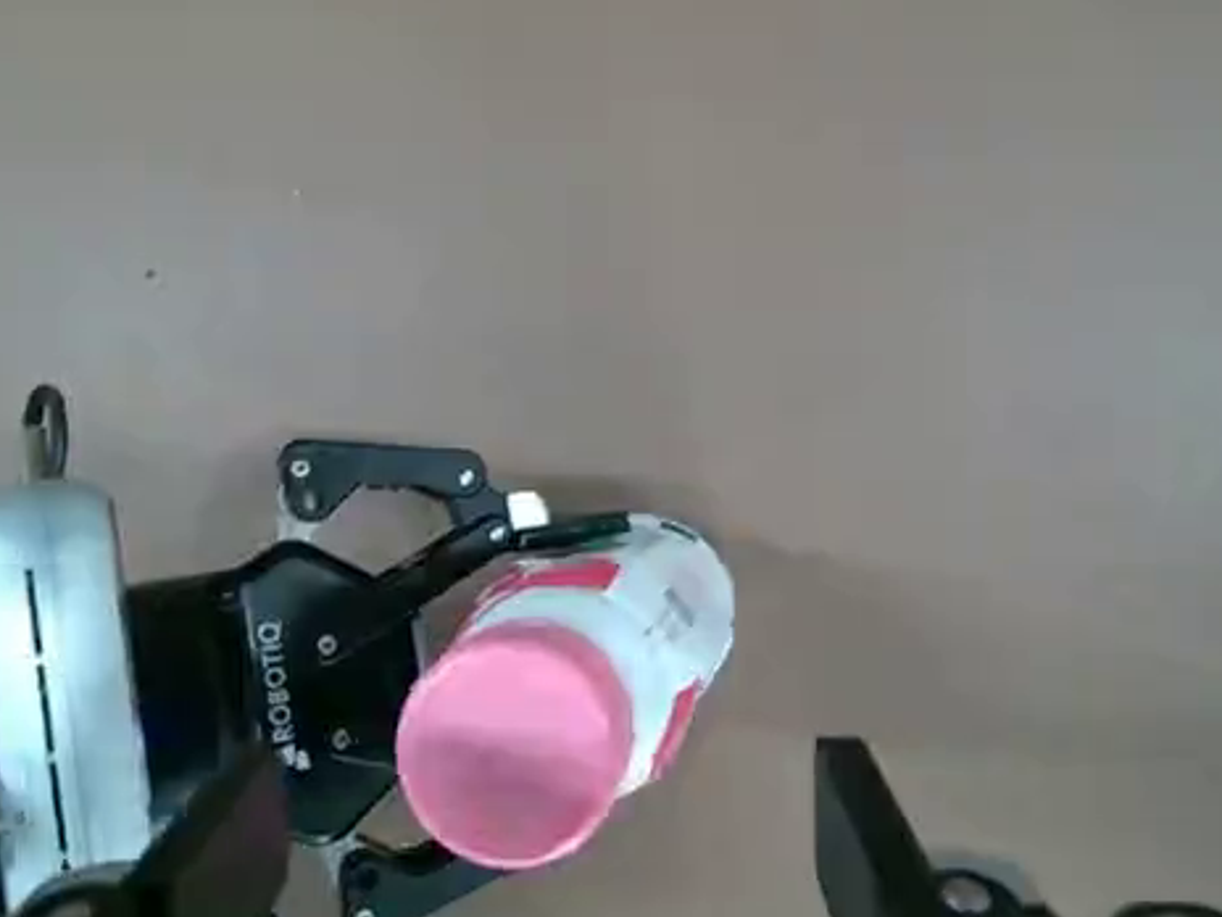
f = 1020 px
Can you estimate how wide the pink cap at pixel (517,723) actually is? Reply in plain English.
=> In reality, the pink cap at pixel (517,723) is 4.2 cm wide.
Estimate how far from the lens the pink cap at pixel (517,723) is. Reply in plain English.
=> Measured from the camera, the pink cap at pixel (517,723) is 17.5 cm away.
